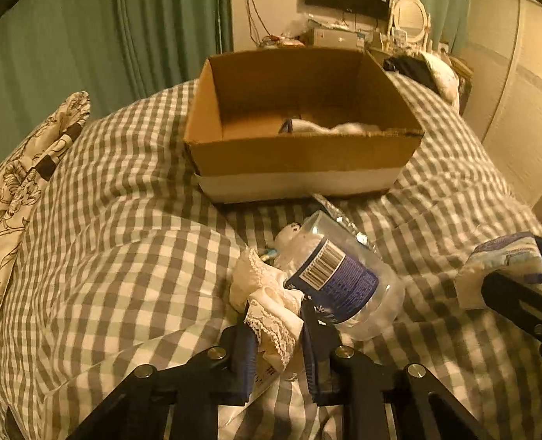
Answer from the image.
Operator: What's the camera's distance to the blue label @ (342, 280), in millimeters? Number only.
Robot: 141
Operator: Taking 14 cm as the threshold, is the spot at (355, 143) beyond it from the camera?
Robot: yes
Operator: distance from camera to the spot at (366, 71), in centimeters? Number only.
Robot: 27.1
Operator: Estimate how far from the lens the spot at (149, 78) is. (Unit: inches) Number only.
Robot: 64.3
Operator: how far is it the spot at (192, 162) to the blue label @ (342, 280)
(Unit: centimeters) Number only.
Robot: 15.3
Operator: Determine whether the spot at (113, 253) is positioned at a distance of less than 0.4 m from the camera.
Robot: yes
